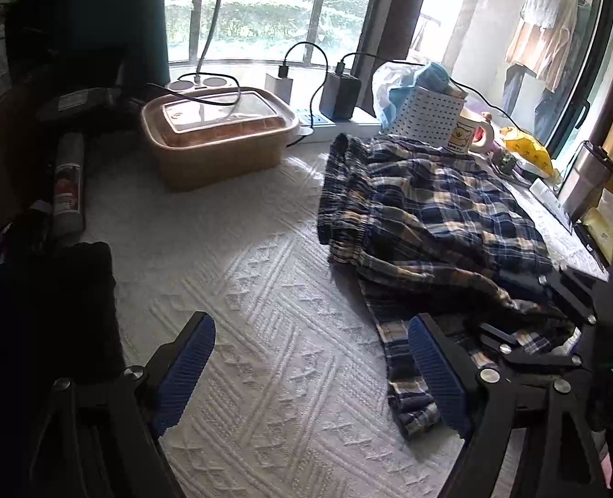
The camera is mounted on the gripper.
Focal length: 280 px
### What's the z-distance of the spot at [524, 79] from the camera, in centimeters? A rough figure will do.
Looking through the camera, the spot at [524, 79] is about 115cm away.

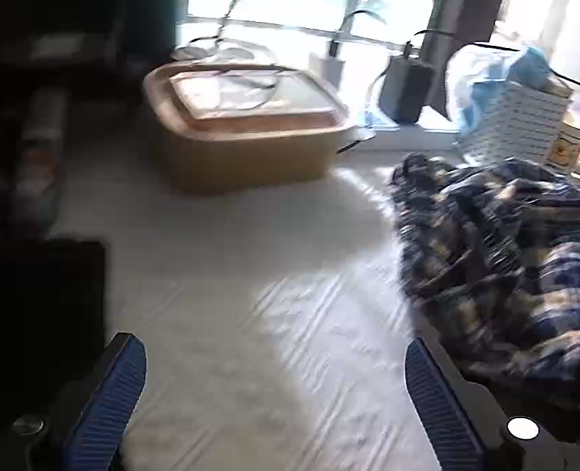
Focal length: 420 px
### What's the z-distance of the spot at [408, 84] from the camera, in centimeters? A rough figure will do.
Looking through the camera, the spot at [408, 84] is about 40cm away.

